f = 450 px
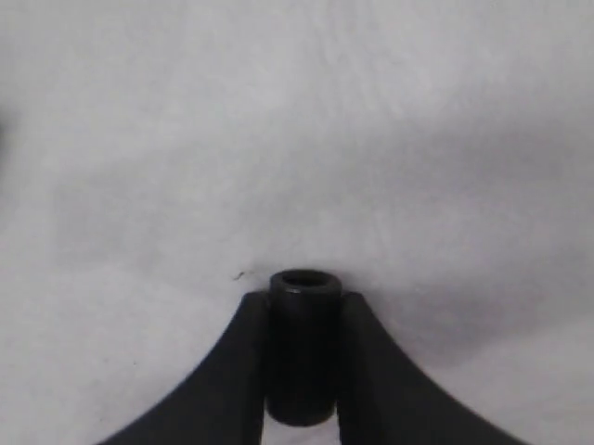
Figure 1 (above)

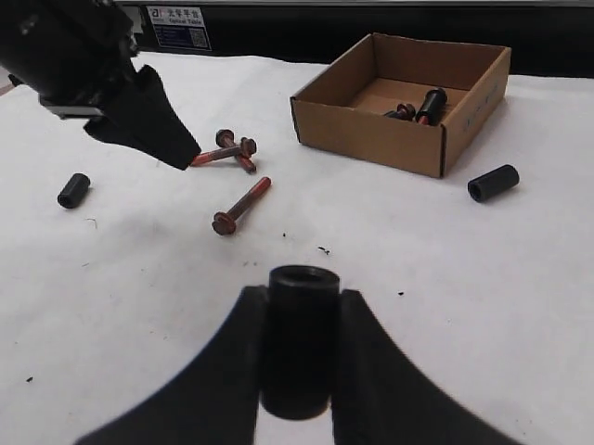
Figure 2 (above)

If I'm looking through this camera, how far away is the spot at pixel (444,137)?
around 13.7 inches
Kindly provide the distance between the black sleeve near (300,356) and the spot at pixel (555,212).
around 11.2 inches
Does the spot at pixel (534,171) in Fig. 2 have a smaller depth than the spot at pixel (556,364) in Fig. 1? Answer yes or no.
no
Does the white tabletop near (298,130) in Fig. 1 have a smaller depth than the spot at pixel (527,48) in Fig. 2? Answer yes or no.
yes
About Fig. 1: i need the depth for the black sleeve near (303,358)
around 4.2 inches
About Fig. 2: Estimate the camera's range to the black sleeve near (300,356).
around 4.2 inches
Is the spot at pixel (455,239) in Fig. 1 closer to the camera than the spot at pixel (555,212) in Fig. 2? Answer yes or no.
yes
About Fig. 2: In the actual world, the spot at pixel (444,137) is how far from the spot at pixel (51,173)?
around 15.7 inches
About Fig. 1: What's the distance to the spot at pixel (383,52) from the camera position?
around 4.7 inches
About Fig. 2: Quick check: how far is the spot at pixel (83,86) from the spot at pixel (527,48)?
around 18.2 inches
